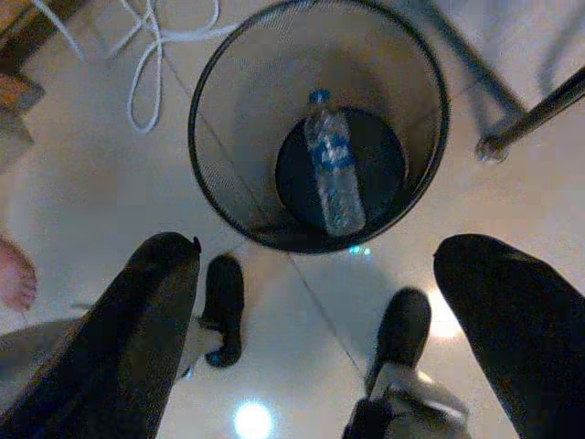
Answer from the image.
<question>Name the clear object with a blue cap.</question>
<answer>A plastic bottle</answer>
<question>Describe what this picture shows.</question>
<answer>A black mesh bin with a clear plastic bottle inside stands on a shiny tiled floor, seen from above between two dark gripper fingers, with someone's feet in dark footwear below and a white cable at the upper left.</answer>
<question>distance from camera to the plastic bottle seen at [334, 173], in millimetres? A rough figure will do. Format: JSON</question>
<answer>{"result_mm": 503}</answer>
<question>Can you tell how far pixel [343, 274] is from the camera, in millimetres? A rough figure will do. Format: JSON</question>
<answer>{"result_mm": 577}</answer>
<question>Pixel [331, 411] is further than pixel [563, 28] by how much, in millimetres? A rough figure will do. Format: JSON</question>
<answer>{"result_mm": 141}</answer>
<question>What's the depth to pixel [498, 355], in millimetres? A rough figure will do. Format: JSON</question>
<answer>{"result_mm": 77}</answer>
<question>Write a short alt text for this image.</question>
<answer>Overhead view of a plastic bottle lying in a black mesh bin on a tiled floor.</answer>
